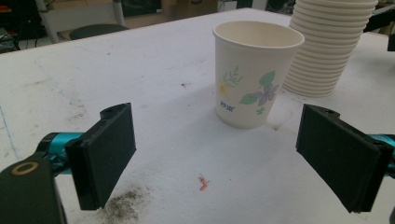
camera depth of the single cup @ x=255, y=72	15.0 cm
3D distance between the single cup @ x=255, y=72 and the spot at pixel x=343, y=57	13.3 cm
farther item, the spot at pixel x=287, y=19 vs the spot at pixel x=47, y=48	the spot at pixel x=287, y=19
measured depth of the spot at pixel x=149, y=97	22.7 cm
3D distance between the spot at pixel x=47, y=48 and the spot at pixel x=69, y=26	149.0 cm
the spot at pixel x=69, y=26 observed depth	151.5 cm
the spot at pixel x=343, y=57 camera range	21.4 cm
